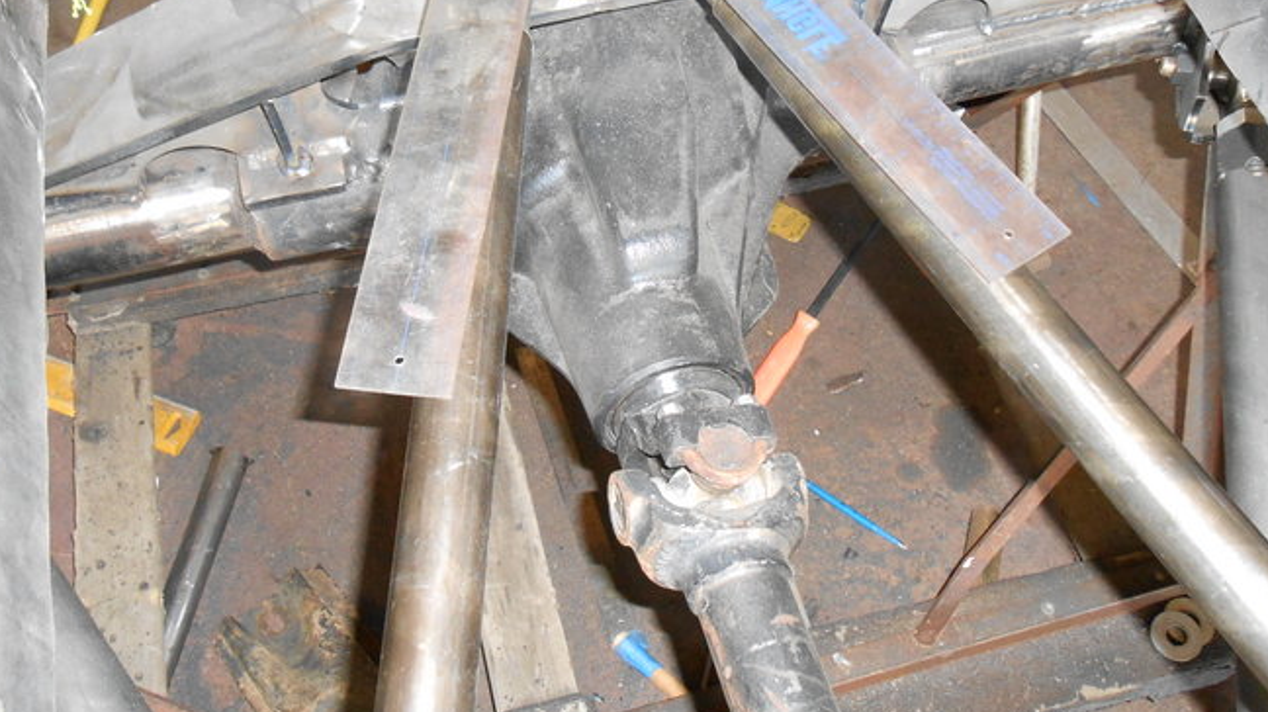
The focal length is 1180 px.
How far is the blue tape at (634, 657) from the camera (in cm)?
117.7
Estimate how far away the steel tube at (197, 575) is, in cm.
122.4
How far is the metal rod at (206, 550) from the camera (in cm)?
122.4
